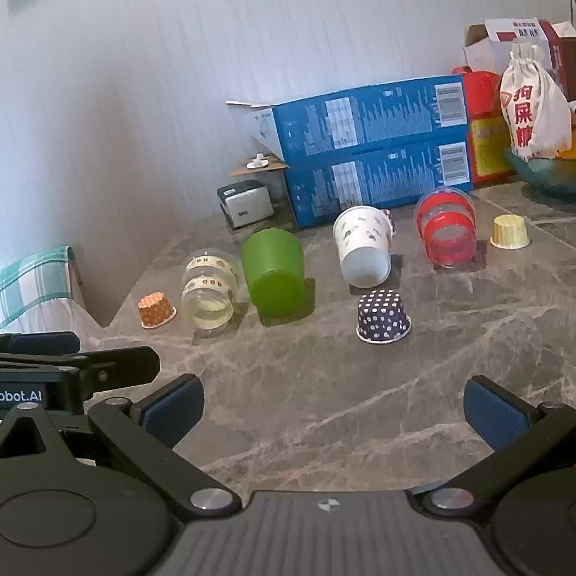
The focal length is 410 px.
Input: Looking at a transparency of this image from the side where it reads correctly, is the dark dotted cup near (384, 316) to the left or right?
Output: right
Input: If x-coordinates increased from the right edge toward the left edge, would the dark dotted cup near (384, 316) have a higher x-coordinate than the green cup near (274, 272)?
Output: no
